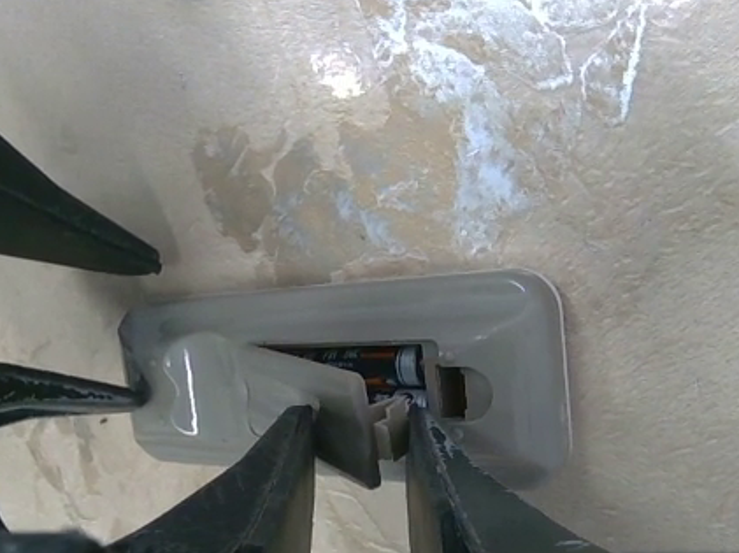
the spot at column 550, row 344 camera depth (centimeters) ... 14.6
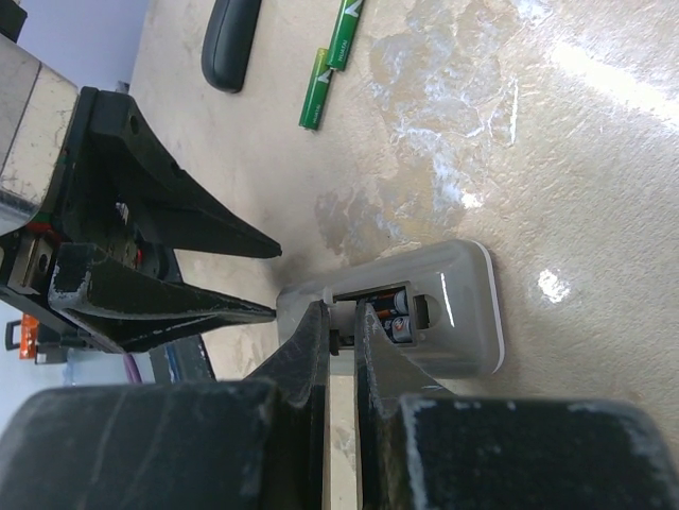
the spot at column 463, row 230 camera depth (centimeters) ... 16.4
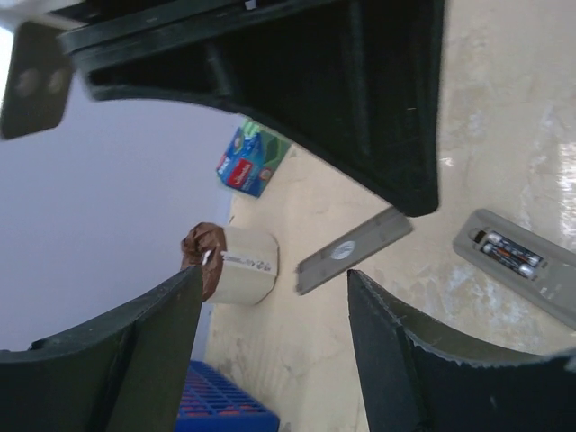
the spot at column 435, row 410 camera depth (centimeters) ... 6.2
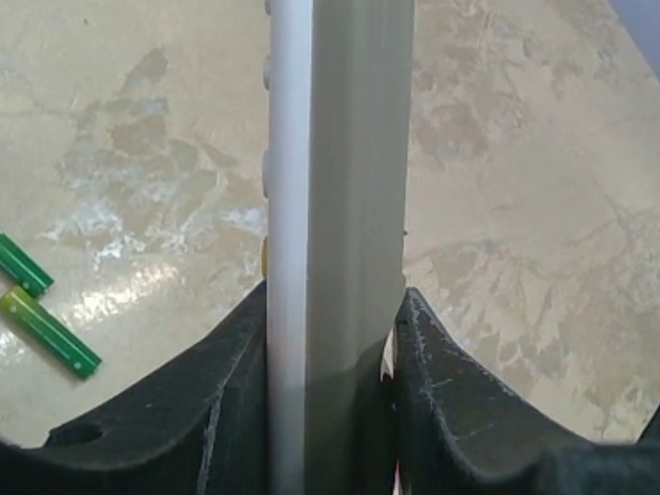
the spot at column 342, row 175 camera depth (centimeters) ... 10.0
